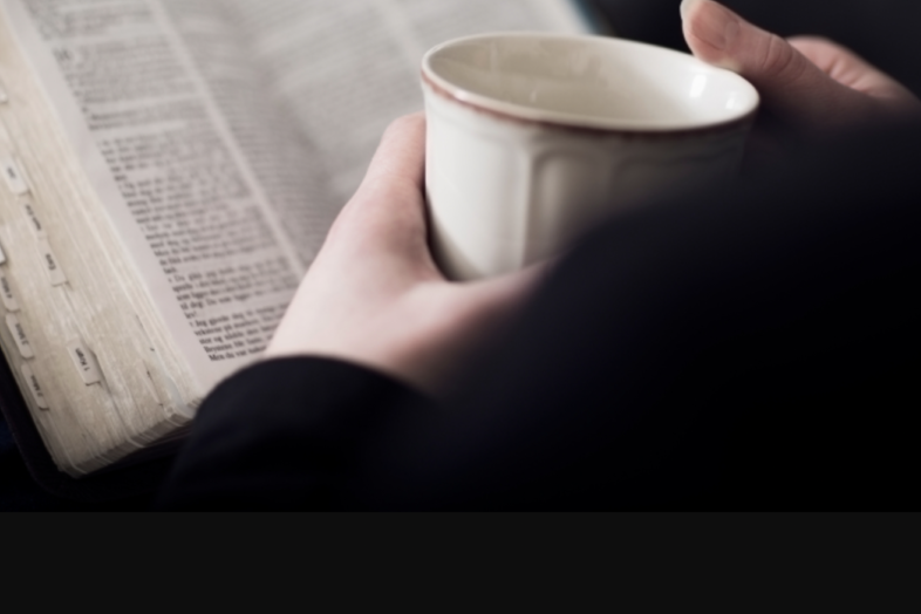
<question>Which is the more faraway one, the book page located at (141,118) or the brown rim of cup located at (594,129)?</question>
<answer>the book page</answer>
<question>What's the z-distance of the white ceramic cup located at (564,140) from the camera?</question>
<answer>~350 mm</answer>
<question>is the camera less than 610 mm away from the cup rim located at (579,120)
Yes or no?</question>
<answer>yes</answer>
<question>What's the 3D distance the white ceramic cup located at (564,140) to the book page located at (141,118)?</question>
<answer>~251 mm</answer>
